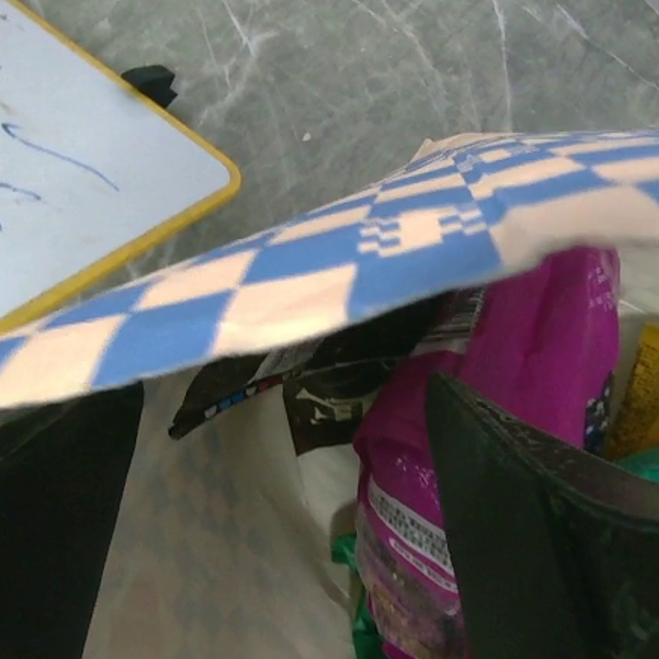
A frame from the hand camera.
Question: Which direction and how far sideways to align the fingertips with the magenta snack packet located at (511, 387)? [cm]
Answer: right: 6.2cm

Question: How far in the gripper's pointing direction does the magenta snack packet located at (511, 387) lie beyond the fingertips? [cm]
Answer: 1.9cm

